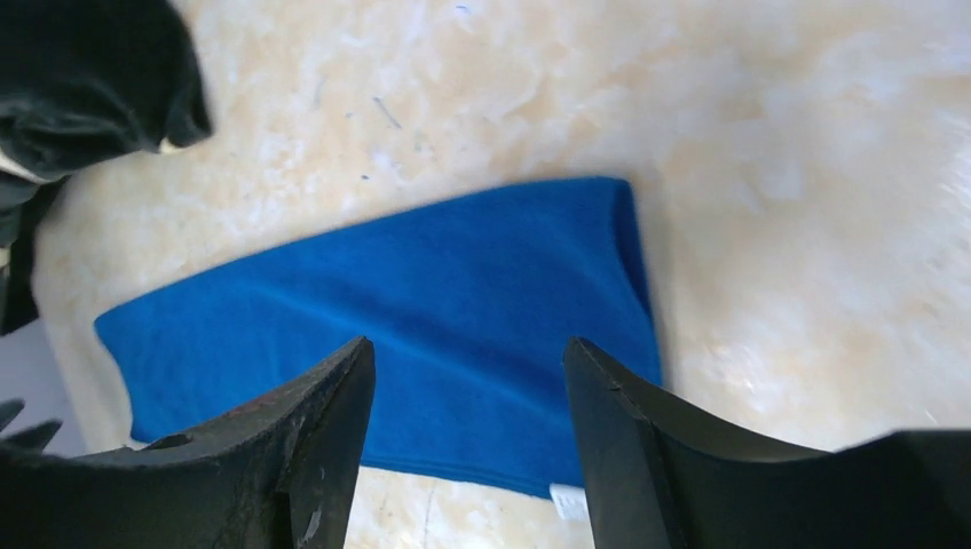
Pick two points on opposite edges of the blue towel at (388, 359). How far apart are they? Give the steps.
Actual size ≈ 15.4 cm
Edges: (355, 225), (416, 472)
Size in pixels = √((416 − 355)² + (472 − 225)²) = 254 px
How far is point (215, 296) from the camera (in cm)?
39.3
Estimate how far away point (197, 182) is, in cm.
38.0
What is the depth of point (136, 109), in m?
0.336
